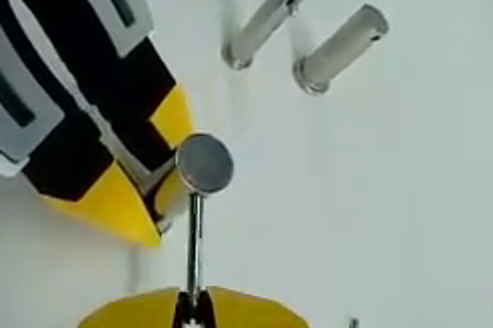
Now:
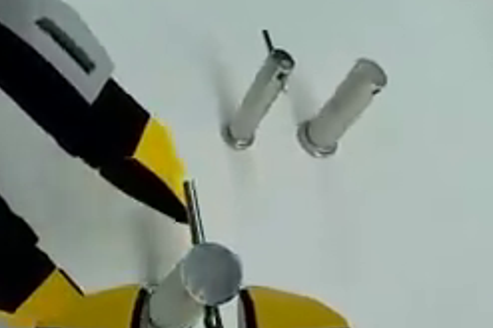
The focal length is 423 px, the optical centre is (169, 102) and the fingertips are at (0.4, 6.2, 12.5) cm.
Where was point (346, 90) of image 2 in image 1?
[345, 33]
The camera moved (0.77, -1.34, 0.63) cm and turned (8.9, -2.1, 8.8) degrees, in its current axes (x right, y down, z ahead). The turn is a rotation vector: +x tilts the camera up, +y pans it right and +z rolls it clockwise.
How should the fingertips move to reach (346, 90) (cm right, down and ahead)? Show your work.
In image 1: (345, 33)
Lens distortion: too large to triangulate
Depth ≈ 20.7 cm
Right of the camera ≈ 9.3 cm
Down from the camera ≈ -0.6 cm
Offset = (right, down, depth) - fingertips = (9.3, -0.6, 20.7) - (0.4, 6.2, 12.5) = (8.9, -6.8, 8.2) cm
Between the fingers? no
